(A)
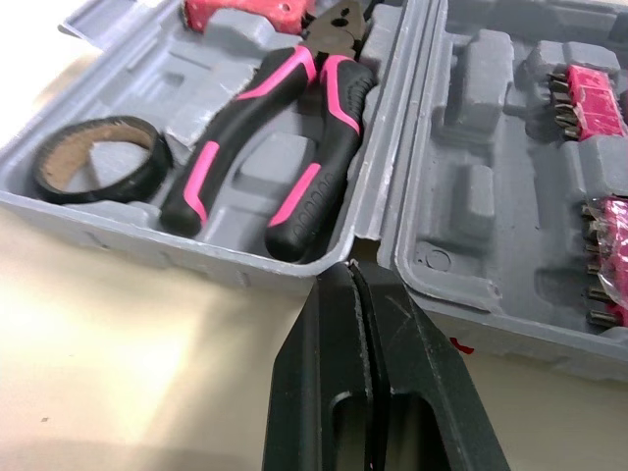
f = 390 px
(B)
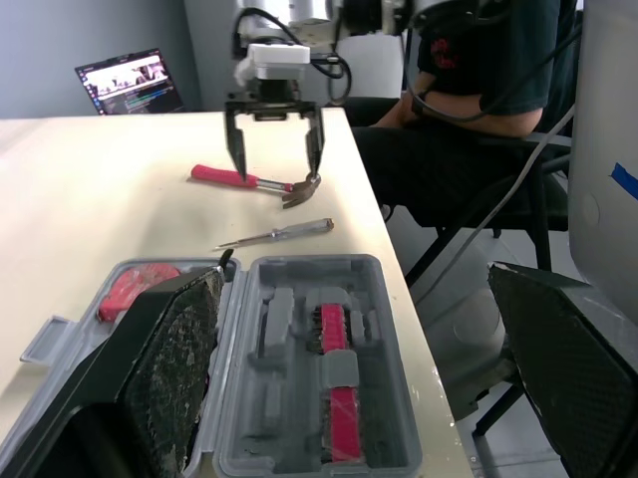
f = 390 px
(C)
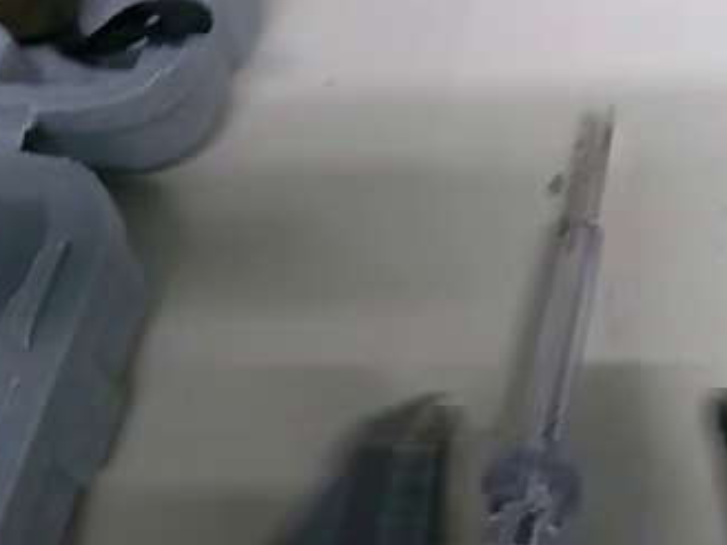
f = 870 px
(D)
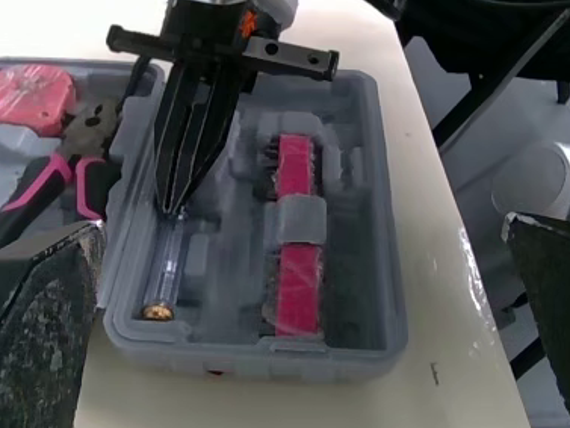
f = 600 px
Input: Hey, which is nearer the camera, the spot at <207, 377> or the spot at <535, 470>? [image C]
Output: spot at <535, 470>
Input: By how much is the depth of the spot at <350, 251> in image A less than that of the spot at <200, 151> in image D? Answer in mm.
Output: 169
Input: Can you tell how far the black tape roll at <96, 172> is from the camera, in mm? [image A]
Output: 127
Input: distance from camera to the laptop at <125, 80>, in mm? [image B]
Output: 892
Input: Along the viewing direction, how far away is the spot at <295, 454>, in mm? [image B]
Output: 226
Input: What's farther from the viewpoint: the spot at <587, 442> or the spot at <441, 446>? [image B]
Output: spot at <441, 446>
